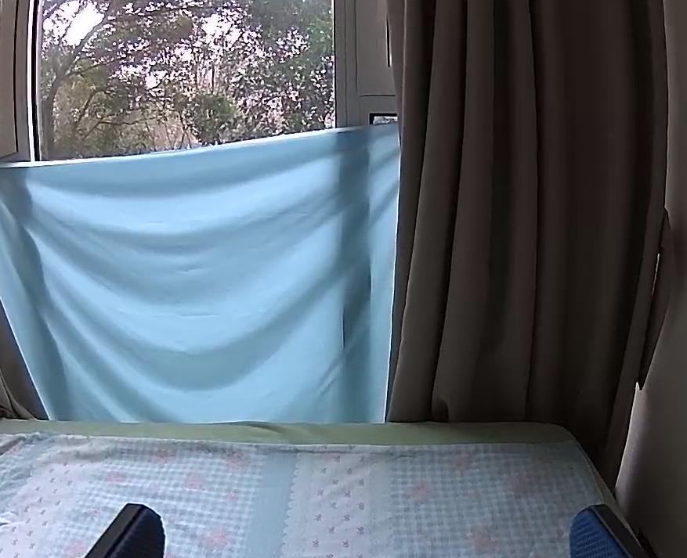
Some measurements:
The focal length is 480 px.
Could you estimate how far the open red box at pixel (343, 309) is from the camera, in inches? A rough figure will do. not in frame
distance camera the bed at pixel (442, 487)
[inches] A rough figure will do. 31 inches
